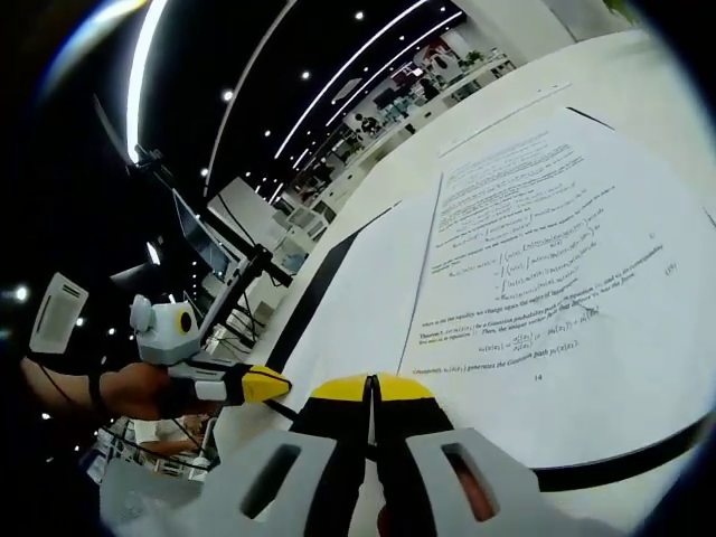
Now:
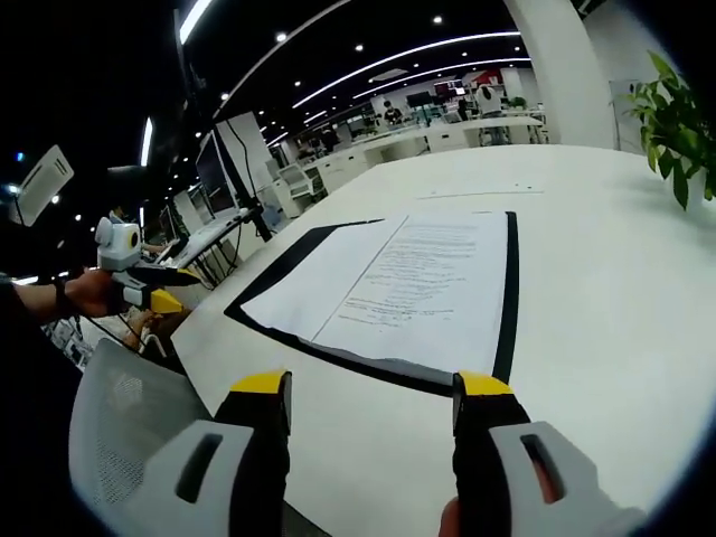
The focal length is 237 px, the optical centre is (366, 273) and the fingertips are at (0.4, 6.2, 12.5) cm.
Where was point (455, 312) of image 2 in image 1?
[669, 248]
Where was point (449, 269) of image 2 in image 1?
[570, 189]
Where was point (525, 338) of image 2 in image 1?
out of view
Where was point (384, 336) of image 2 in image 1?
[558, 383]
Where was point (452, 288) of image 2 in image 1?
[611, 209]
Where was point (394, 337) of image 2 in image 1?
[586, 375]
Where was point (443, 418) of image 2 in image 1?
out of view
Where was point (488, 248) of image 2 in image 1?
[588, 141]
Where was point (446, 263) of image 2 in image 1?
[556, 185]
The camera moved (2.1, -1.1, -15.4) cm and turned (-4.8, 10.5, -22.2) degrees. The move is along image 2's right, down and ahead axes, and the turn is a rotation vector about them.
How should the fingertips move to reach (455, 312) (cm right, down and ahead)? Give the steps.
Match in image 1: (669, 248)
Lens distortion: too large to triangulate
Depth by eye ≈ 21.4 cm
Right of the camera ≈ 8.6 cm
Down from the camera ≈ 3.8 cm
From the fingertips = (right, down, depth) - fingertips = (8.6, 3.8, 21.4) - (0.4, 6.2, 12.5) = (8.2, -2.4, 8.9) cm
Between the fingers? no
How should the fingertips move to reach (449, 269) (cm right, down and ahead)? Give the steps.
Match in image 1: (570, 189)
Lens distortion: too large to triangulate
Depth by eye ≈ 27.2 cm
Right of the camera ≈ 9.9 cm
Down from the camera ≈ -0.5 cm
From the fingertips = (right, down, depth) - fingertips = (9.9, -0.5, 27.2) - (0.4, 6.2, 12.5) = (9.5, -6.7, 14.7) cm
Between the fingers? no
